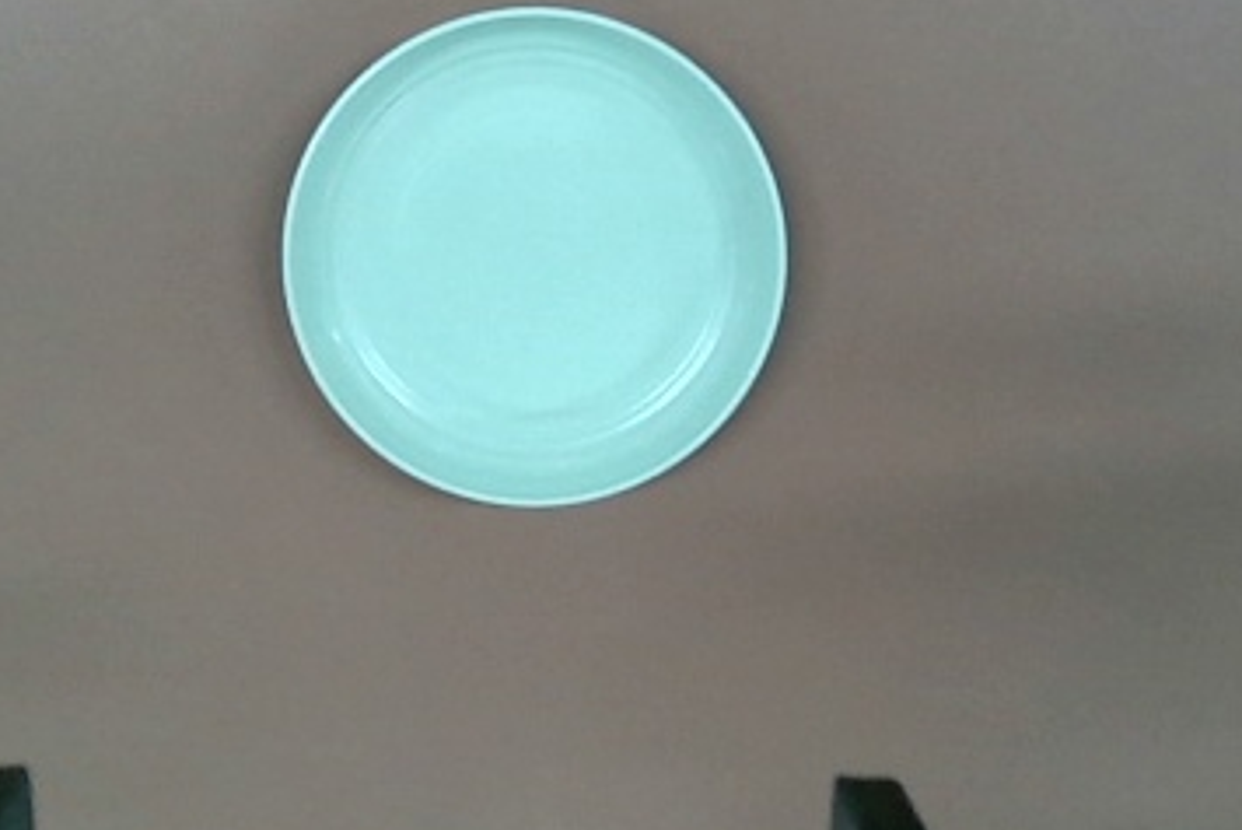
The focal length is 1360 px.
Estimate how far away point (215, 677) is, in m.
0.60
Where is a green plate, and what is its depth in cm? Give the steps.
Pixel: (533, 257)
Endpoints: (281, 257), (788, 257)
Span in pixels = 788 − 281 = 507 px
Actual span ≈ 20.0 cm
Distance from the camera = focal length × actual span ÷ span in pixels = 1360 × 20.0 ÷ 507 = 53.6 cm
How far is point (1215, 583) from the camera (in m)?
0.58
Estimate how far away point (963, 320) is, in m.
0.56
